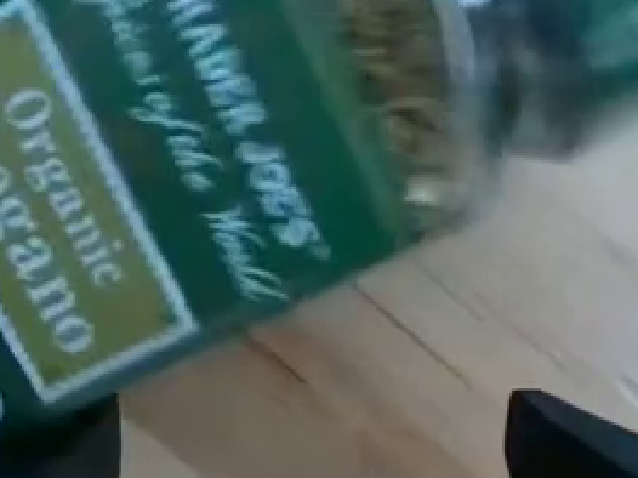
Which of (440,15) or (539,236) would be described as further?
(539,236)

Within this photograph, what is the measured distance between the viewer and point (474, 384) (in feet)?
0.407

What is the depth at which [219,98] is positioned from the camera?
0.250 ft

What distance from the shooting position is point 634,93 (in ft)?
0.290

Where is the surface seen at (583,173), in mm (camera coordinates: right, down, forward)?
(39, -10, 122)

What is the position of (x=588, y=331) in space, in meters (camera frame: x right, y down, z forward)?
(0.041, 0.014, 0.125)

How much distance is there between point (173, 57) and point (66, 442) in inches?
1.68

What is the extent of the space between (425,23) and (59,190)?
1.55 inches

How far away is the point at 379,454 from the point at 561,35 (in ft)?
0.230

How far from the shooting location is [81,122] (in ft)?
0.246

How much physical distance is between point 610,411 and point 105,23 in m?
0.097

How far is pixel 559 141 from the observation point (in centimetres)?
9.1

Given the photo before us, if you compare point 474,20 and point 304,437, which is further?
point 304,437

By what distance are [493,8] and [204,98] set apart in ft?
0.097

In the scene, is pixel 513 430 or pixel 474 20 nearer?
pixel 474 20

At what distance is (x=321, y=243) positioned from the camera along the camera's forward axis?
0.079 meters

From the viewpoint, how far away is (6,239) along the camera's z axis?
2.98 inches

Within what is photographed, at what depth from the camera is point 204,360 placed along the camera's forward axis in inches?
4.66

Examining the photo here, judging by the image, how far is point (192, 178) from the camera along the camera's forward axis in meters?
0.077

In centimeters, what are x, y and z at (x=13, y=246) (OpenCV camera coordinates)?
(-3.1, 0.1, 7.6)

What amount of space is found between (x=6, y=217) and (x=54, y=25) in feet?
0.063
